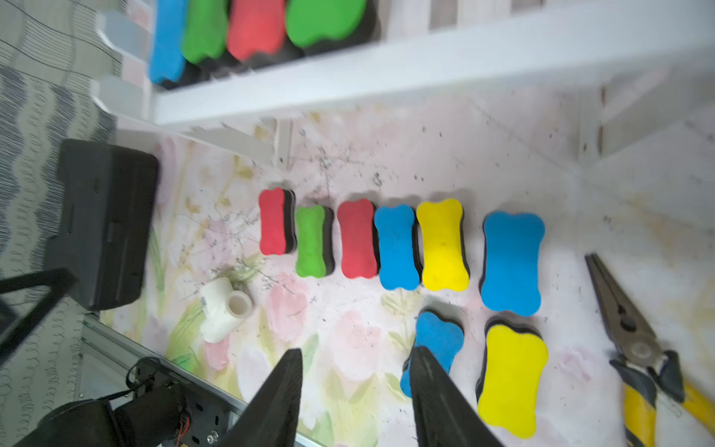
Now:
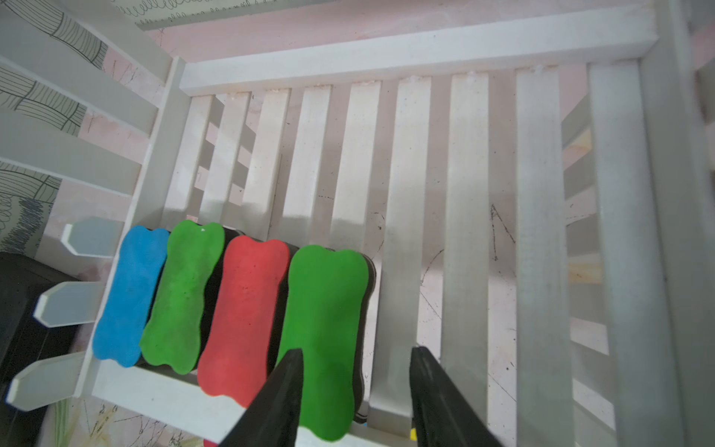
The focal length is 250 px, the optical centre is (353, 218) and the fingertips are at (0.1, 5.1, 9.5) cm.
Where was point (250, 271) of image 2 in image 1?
out of view
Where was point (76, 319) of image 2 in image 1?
[133, 54]
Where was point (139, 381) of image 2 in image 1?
[185, 97]
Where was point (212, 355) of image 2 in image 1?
[237, 22]
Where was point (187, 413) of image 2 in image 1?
[229, 100]
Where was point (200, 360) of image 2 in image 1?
[228, 32]
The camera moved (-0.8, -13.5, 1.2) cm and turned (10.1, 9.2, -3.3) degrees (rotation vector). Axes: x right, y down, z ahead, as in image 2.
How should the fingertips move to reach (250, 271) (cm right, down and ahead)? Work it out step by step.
Match in image 1: out of view, so can't triangulate
Estimated depth: about 12.4 cm
Right of the camera: about -5.2 cm
Down from the camera: about 2.4 cm
Offset = (right, down, depth) - fingertips = (-5.2, 2.4, 12.4) - (0.1, 5.1, 9.5) = (-5.3, -2.7, 2.9) cm
Would the fingertips close on that exact spot? no
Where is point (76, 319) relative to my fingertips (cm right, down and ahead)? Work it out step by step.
Match in image 1: (133, 54)
Lens distortion: small
With the camera's turn undone = (133, 54) rotated by (-10.1, -9.2, 3.3) degrees = (90, 77)
Disparity in y = 77 - 319 = -242 px
Pixels from centre = 77 - 218 = -141 px
Depth = (focal length * move down - pixels from centre * move ahead) / disparity = (250 * (-13.5) - (-141) * 1.2) / (-242) = (-3375 - (-169.2)) / (-242) = -3205.8 / (-242) = 13.2 cm
Right of the camera: about -14.7 cm
Down from the camera: about 5.0 cm
Offset = (right, down, depth) - fingertips = (-14.7, 5.0, 13.2) - (0.1, 5.1, 9.5) = (-14.8, -0.1, 3.7) cm
Would the fingertips close on that exact spot? no
